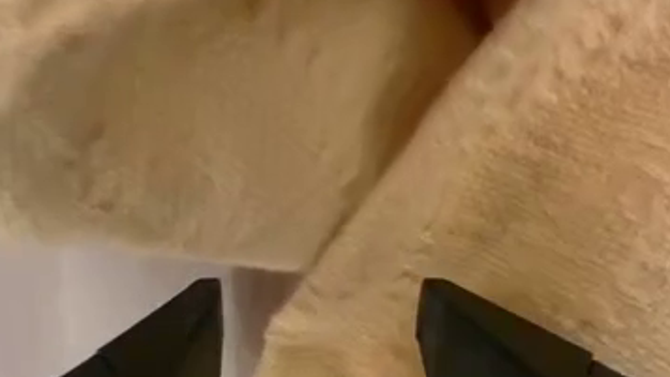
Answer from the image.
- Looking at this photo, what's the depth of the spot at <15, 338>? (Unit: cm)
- The range from the camera to the spot at <15, 338> is 14.2 centimeters.
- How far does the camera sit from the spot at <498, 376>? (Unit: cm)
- The range from the camera to the spot at <498, 376> is 7.8 centimeters.
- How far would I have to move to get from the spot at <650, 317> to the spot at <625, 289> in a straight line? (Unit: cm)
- The 3D distance between the spot at <650, 317> and the spot at <625, 289> comes to 0.7 centimeters.
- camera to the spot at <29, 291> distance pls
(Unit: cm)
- The distance from the camera to the spot at <29, 291> is 14.2 centimeters.
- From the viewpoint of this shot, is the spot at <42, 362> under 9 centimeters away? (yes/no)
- no
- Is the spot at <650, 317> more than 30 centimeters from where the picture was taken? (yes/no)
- no
